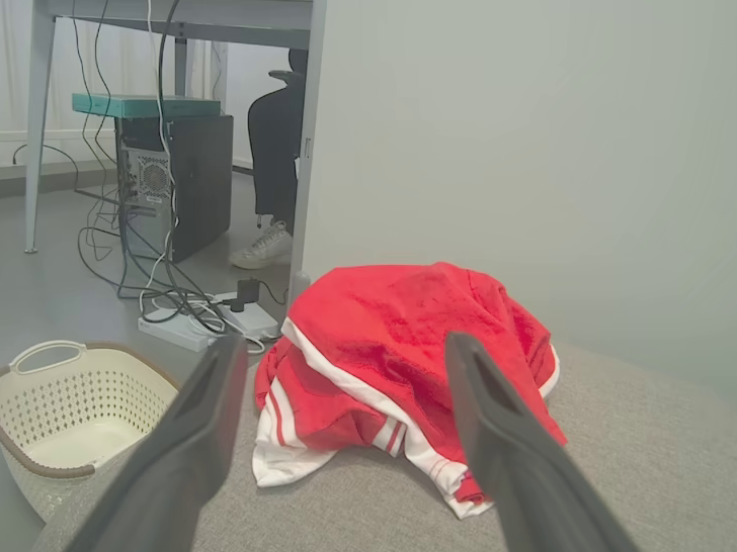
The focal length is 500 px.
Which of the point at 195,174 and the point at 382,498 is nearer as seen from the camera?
the point at 382,498

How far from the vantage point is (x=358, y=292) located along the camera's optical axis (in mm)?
390

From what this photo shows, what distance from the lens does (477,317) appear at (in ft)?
1.156

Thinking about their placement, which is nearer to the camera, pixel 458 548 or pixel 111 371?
pixel 458 548

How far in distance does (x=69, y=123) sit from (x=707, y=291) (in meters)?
2.526

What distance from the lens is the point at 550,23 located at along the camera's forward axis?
28.97 inches

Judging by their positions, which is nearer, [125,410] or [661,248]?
[661,248]

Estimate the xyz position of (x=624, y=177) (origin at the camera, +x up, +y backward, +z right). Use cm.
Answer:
(14.3, -73.9, 37.2)

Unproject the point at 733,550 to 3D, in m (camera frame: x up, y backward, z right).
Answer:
(-0.161, -0.278, 0.215)

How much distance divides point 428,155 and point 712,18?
1.367ft

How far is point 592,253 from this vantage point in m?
0.781

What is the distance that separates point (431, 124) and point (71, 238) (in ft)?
5.194

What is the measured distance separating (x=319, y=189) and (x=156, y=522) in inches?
36.86

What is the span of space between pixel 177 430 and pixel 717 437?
454 mm

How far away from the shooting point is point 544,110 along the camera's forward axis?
2.514ft

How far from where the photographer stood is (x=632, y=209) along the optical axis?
74.5cm

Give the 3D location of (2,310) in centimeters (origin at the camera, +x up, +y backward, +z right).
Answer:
(-9.2, -127.2, -97.4)

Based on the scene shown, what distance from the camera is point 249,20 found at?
1023mm

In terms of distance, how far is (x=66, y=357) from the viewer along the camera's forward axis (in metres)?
0.810

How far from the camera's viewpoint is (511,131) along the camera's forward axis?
79.3 cm

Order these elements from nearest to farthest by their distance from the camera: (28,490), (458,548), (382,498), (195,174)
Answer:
(458,548), (382,498), (28,490), (195,174)

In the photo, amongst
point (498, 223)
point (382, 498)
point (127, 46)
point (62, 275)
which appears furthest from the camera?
point (127, 46)

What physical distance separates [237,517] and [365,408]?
0.327 ft
